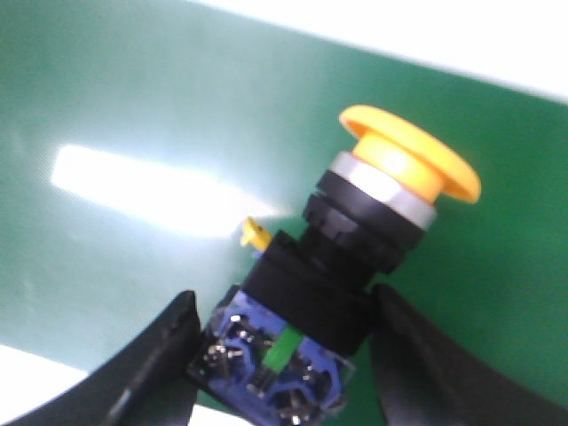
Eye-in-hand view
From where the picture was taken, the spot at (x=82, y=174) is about 175 millimetres away.
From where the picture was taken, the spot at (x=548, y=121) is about 176 millimetres away.
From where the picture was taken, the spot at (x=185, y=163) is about 175 millimetres away.
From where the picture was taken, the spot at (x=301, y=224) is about 173 millimetres away.
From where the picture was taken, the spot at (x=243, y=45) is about 177 millimetres away.
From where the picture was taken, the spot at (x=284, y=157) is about 175 millimetres away.
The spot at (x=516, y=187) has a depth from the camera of 174 millimetres.
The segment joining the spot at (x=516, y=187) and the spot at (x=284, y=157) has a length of 93 millimetres.
